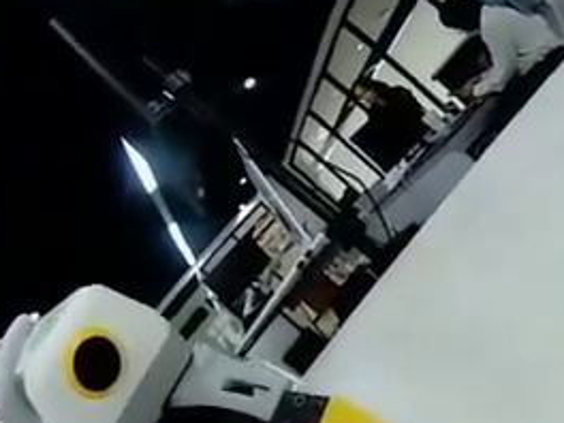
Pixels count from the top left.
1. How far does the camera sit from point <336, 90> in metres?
5.32 m from the camera.
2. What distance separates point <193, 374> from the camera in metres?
0.19 m, roughly.
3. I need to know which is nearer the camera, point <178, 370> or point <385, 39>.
Point <178, 370> is the nearer one.
